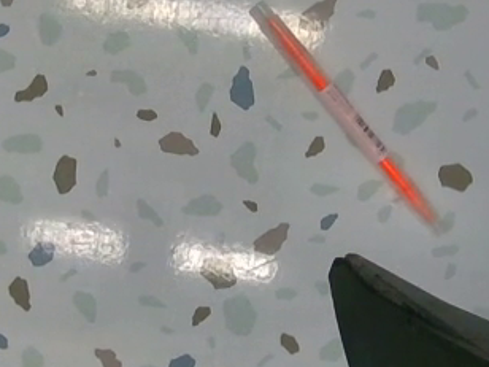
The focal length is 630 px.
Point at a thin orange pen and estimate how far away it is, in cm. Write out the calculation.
Location: (283, 38)
Opposite edges: (256, 5), (436, 227)
Apparent span = √((436 − 256)² + (227 − 5)²) = 286 px
True span ≈ 15.3 cm
Depth = focal length × true span ÷ apparent span = 630 × 15.3 ÷ 286 = 33.7 cm
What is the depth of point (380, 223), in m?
0.337
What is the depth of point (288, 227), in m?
0.338
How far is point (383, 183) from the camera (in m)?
0.333
